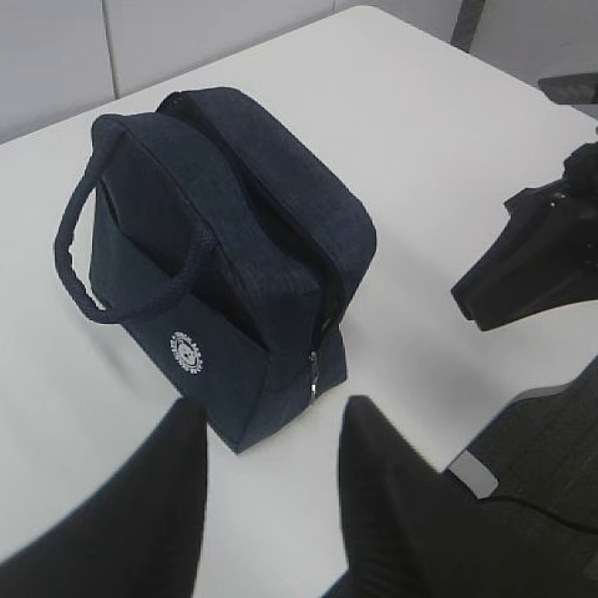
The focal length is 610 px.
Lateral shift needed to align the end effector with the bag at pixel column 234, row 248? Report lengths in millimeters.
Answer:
20 mm left.
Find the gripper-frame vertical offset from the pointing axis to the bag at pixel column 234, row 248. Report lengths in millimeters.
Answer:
The gripper should go 39 mm down.
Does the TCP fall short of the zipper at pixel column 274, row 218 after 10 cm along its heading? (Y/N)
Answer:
Y
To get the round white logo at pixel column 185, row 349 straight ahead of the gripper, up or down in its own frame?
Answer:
The gripper should go down.
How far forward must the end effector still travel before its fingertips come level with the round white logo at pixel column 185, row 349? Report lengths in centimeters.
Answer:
Close to 29.3 cm.
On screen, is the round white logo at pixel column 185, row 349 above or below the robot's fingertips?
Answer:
The round white logo at pixel column 185, row 349 appears above the robot's fingertips in the picture.
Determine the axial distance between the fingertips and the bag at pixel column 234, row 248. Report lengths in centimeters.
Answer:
I'd say 23.8 cm.
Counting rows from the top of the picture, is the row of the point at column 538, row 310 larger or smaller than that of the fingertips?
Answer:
The row number is smaller for the point at column 538, row 310.
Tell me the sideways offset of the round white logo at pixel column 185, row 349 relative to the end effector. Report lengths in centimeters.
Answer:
Maybe 6.0 cm left.
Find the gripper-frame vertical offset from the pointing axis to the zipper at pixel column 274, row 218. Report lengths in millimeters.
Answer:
Move the gripper 30 mm down.
